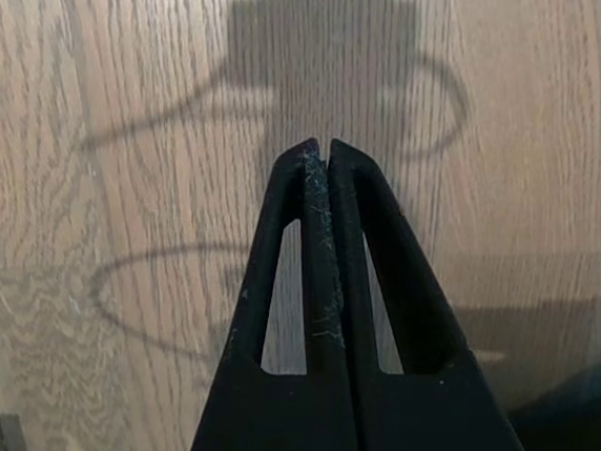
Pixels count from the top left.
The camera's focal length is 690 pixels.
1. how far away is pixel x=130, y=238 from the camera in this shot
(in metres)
0.519 m
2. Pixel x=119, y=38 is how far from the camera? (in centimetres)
45.4 cm
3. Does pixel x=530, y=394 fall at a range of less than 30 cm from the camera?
no
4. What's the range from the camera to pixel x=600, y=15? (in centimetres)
45.9 cm
